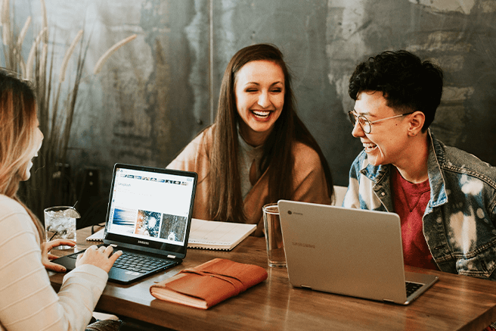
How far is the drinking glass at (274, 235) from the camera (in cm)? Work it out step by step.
Edge pixels: (270, 203), (277, 266)
Actual span: about 17.9 cm
Apparent span = sqrt((277 - 270)^2 + (266 - 203)^2) = 63 px
Focal length: about 570 px
Depth = focal length * actual span / apparent span = 570 * 17.9 / 63 = 162.0 cm
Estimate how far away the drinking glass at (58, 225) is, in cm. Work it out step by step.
Edge pixels: (60, 205), (60, 249)
Actual span: about 14.6 cm
Apparent span = 249 - 205 = 44 px
Depth = focal length * actual span / apparent span = 570 * 14.6 / 44 = 189.1 cm
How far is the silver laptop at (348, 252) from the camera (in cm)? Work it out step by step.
Edge pixels: (286, 261), (437, 278)
Actual span: about 35.3 cm
Apparent span = sqrt((437 - 286)^2 + (278 - 261)^2) = 152 px
Depth = focal length * actual span / apparent span = 570 * 35.3 / 152 = 132.4 cm
